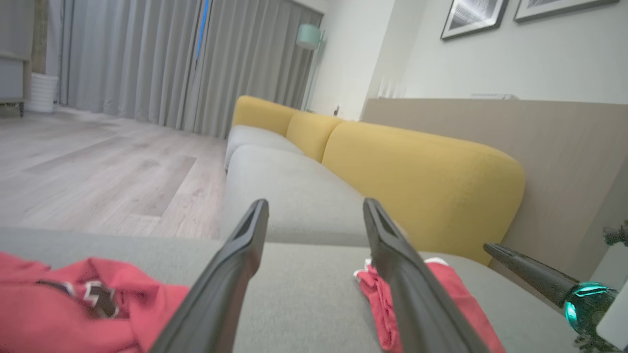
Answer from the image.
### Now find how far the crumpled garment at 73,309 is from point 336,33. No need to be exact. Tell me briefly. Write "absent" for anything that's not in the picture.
Roughly 3.1 m in a straight line.

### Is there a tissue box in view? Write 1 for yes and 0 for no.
0

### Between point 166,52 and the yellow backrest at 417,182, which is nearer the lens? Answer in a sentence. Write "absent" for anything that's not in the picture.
The yellow backrest at 417,182 is closer.

